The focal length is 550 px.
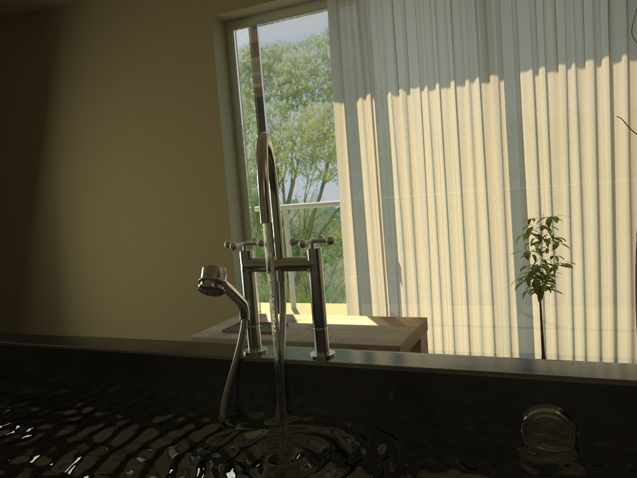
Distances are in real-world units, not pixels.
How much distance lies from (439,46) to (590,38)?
0.75m

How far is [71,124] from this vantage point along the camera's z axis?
4.32 meters

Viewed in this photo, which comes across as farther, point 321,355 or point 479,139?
point 479,139

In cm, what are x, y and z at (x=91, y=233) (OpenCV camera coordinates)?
(-179, 2, 434)

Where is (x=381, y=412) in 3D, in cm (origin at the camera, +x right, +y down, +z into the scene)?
(12, 35, 106)

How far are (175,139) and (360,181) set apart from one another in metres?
1.44

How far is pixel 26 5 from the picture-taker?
417 centimetres

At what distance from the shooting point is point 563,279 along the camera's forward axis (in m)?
2.91

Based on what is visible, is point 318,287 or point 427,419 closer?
point 427,419

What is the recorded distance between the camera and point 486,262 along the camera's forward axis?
3.08 meters

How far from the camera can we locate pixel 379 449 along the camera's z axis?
3.17ft

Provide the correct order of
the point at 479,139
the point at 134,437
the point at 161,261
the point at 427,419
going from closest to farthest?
1. the point at 427,419
2. the point at 134,437
3. the point at 479,139
4. the point at 161,261

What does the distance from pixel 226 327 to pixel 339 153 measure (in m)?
1.24

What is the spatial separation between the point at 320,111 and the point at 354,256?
38.9 inches

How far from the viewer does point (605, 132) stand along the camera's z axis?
9.12 ft

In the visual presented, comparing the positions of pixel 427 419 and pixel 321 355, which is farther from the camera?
pixel 321 355

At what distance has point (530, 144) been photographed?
2930mm

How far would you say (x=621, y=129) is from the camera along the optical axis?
2738 millimetres

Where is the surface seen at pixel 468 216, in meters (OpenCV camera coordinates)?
(0.84, -0.08, 3.08)

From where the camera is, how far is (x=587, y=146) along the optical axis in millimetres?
2805

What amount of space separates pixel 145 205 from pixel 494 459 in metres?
3.60

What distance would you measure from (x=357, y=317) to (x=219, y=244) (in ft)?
4.35

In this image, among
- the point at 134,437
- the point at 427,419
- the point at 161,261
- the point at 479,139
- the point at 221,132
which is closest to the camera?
the point at 427,419
